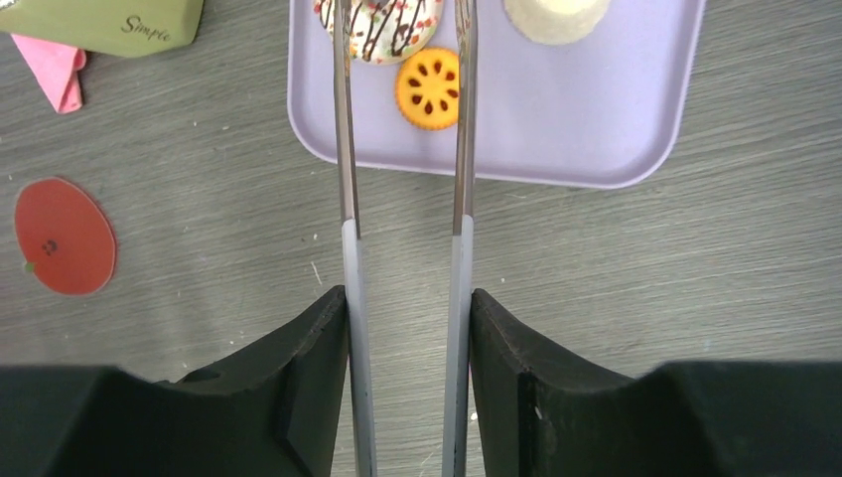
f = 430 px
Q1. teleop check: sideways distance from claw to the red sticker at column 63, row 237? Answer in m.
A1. Left 0.254 metres

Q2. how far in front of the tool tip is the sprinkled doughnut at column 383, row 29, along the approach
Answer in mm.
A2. 151 millimetres

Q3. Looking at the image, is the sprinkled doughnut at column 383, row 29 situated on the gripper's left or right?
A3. Left

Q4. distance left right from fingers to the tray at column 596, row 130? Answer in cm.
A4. Right 10.7 centimetres

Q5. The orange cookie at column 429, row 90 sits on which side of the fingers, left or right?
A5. Right

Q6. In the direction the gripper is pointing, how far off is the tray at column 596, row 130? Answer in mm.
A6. 125 millimetres

